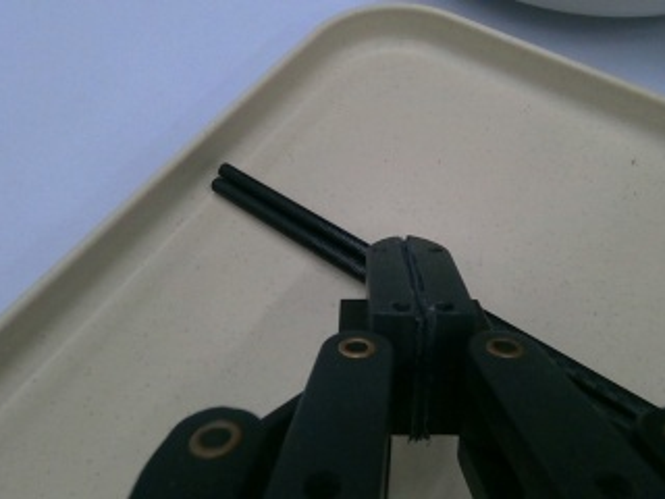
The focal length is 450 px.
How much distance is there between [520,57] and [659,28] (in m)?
0.065

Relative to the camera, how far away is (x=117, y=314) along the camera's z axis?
118 mm

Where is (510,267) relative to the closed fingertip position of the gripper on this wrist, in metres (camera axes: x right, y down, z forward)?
(0.032, -0.003, 0.006)

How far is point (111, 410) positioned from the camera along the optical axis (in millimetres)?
107

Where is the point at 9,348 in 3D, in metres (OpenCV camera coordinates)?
(-0.075, 0.023, 0.109)

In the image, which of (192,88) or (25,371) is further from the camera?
(192,88)

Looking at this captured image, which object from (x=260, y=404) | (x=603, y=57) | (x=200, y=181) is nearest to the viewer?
(x=260, y=404)

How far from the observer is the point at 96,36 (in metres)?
0.174

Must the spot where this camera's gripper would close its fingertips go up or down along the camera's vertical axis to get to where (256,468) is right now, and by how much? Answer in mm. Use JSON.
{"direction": "down", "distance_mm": 18}

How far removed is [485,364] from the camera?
0.206 feet

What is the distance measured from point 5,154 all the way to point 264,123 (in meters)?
0.084

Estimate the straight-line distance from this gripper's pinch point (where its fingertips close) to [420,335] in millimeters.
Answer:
41

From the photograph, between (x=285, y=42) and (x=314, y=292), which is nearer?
(x=314, y=292)

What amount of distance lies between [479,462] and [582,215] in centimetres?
8.6

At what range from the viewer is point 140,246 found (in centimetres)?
12.4

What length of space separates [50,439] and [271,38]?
0.469ft

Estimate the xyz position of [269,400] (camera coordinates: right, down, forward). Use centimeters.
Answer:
(-1.5, 3.5, 10.6)

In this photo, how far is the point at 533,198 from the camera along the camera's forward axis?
12.8cm

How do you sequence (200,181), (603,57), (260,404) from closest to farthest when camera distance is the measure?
(260,404) < (200,181) < (603,57)

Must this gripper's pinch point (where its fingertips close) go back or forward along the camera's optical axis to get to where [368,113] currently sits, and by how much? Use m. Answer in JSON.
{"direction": "forward", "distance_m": 0.033}

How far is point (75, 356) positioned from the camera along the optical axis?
0.113 metres

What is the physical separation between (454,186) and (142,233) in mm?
88

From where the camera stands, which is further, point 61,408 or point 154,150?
point 154,150

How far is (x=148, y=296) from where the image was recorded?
0.393 ft

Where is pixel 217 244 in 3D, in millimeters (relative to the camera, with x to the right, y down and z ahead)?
(-31, -1, 126)

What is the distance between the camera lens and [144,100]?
157mm
